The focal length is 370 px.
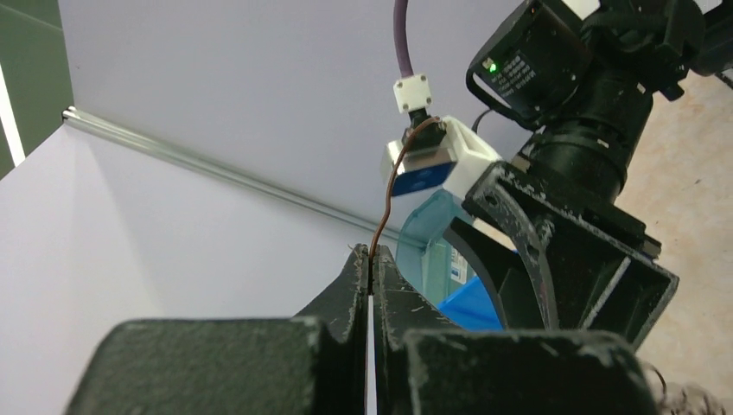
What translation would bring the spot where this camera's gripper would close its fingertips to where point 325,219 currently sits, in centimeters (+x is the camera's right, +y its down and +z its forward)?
(-12.8, 1.2, 86.8)

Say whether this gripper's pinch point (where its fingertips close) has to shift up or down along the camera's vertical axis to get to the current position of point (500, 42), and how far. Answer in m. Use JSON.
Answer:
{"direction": "up", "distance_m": 0.116}

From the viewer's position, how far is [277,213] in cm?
95.9

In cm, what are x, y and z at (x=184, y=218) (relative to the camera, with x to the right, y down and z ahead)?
(-42.6, 2.4, 84.2)

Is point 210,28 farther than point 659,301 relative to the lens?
Yes

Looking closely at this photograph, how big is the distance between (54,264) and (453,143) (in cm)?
78.4

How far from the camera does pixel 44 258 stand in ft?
2.20

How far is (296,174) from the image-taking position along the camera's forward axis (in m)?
0.95

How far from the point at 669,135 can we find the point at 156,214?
940 mm

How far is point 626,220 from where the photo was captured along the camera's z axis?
190 mm

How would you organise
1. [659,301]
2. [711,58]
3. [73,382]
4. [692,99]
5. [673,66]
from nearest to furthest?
1. [659,301]
2. [673,66]
3. [711,58]
4. [692,99]
5. [73,382]

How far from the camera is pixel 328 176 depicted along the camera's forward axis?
3.118 feet

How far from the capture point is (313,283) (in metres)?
0.88

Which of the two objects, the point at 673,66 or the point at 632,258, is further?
the point at 673,66

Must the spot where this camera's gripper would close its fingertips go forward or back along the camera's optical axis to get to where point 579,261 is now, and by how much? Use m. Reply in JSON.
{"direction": "forward", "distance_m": 0.038}

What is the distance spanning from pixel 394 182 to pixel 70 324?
0.69 metres

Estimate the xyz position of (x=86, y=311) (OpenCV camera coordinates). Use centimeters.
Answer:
(-50.2, 18.3, 64.9)

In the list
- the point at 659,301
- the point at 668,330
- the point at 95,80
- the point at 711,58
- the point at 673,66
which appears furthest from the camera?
the point at 95,80

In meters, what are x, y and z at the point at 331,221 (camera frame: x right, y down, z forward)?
(-0.112, 0.039, 1.022)

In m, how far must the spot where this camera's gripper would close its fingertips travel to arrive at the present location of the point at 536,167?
0.11

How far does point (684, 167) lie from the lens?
467 mm

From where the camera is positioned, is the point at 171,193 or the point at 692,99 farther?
the point at 171,193

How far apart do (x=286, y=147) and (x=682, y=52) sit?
0.77 m

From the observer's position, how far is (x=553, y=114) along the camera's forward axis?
0.785 ft

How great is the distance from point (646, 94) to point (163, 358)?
29.5cm

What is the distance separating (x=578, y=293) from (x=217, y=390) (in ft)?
0.63

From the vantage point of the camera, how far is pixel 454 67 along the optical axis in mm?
726
